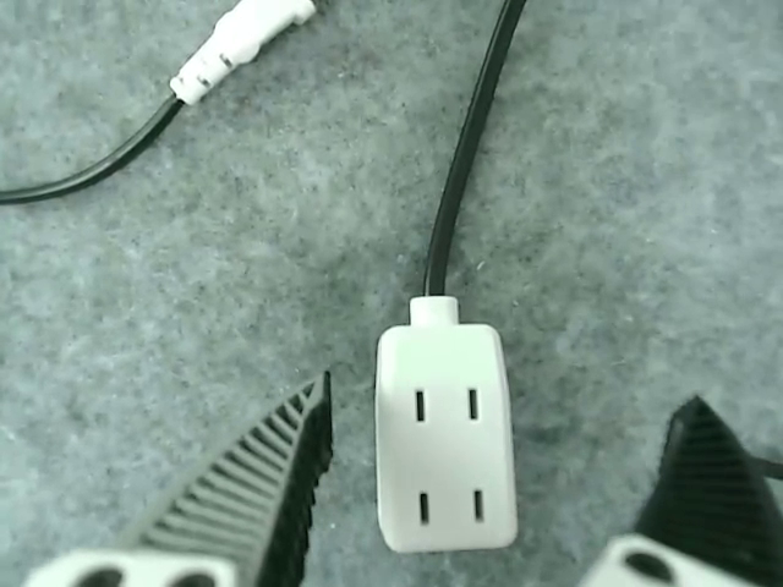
Operator: Where in 3D space is the loose white plug, relative to the camera? Use the camera axes x right, y down, z forward and give the answer in millimeters.
Robot: (-29, -52, 115)
